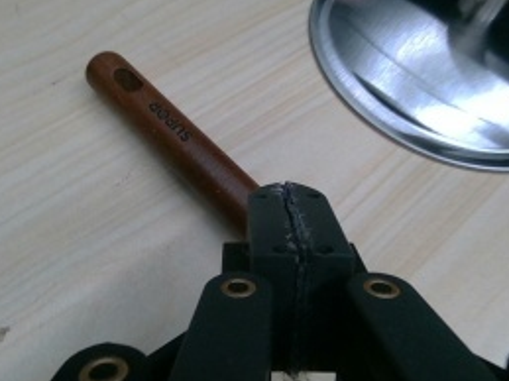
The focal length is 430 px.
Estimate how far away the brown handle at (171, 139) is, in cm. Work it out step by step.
True span ≈ 1.6 cm
Endpoints: (159, 152), (190, 122)
Span in the image = √((190 - 159)² + (152 - 122)²) = 43 px
Distance from the camera = focal length · true span / span in the image = 430 · 1.6 / 43 = 16.0 cm
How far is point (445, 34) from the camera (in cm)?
20.4
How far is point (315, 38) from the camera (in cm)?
20.1
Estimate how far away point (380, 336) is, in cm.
6.1
